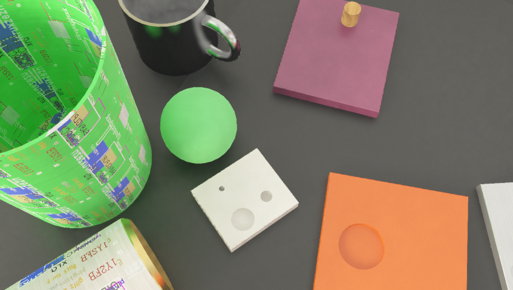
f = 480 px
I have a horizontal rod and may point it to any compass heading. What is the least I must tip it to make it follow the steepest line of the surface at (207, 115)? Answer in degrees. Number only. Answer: 23
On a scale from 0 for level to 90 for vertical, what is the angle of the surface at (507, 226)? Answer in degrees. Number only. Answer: 0
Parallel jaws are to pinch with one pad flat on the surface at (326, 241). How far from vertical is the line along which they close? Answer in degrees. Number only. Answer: 0
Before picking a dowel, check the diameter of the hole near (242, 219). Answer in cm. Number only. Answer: 2
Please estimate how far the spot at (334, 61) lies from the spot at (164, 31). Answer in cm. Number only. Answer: 17
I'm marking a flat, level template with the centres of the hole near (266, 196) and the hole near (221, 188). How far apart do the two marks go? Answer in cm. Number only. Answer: 4
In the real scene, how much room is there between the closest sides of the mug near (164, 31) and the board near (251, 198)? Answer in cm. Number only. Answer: 9
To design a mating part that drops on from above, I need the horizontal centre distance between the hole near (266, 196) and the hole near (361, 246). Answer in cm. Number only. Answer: 9
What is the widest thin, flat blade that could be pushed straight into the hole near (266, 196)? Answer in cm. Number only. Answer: 1
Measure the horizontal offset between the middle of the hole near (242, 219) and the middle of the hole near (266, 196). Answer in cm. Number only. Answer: 3
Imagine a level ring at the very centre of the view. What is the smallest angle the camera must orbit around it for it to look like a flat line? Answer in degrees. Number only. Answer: 67
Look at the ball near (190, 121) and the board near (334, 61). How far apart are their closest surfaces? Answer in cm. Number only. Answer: 5
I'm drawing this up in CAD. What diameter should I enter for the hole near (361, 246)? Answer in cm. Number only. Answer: 4
